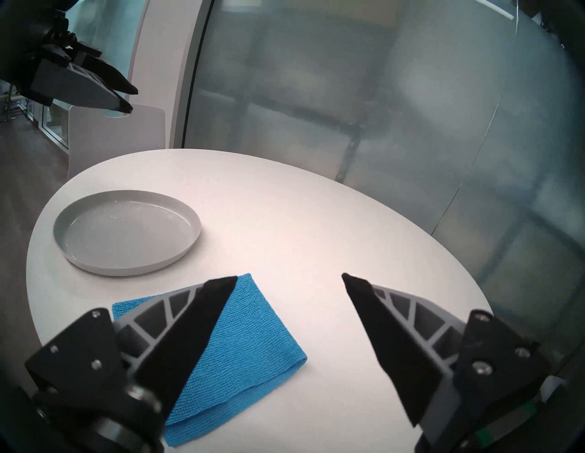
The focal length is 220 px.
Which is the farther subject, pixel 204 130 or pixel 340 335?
pixel 204 130

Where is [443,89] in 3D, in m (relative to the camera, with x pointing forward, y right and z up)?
(0.704, 0.562, 0.482)

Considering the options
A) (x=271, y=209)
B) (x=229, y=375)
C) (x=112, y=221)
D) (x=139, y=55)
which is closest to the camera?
(x=229, y=375)

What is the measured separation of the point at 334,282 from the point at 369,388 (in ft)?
0.492

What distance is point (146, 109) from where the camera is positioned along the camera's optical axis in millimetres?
897

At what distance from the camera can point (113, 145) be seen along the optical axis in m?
0.828

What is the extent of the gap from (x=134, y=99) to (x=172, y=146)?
0.459m

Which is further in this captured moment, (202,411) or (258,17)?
(258,17)

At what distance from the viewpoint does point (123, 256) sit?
0.239 meters

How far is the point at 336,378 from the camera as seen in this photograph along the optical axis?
19.4 cm

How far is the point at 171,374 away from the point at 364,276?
13.23 inches

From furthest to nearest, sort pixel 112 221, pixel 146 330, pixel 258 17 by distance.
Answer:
pixel 258 17
pixel 112 221
pixel 146 330

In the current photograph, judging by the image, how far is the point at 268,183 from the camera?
61.2 centimetres

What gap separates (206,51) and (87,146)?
0.748 meters

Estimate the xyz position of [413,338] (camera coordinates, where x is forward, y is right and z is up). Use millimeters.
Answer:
(66, 40, -38)

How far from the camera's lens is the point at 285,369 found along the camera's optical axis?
0.179 m

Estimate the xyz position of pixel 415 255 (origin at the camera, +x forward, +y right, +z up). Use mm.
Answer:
(488, 288, -78)

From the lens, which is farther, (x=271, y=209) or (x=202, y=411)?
(x=271, y=209)

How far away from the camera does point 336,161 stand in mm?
967

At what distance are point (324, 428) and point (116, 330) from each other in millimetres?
177

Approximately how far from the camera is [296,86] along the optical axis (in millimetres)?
929

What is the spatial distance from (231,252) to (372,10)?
40.73 inches

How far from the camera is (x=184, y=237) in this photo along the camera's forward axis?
1.011 ft
